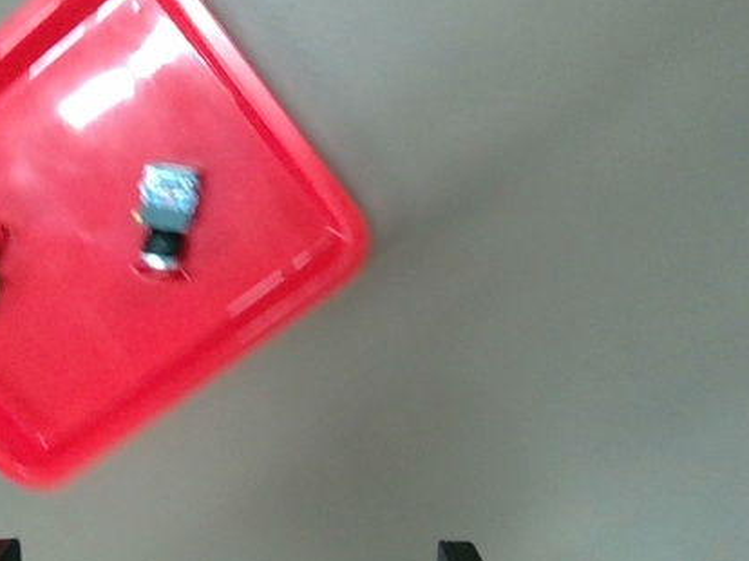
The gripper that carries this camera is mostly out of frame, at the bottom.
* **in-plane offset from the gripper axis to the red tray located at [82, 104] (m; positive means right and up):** (-0.122, 0.160)
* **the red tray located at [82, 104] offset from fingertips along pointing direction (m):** 0.322
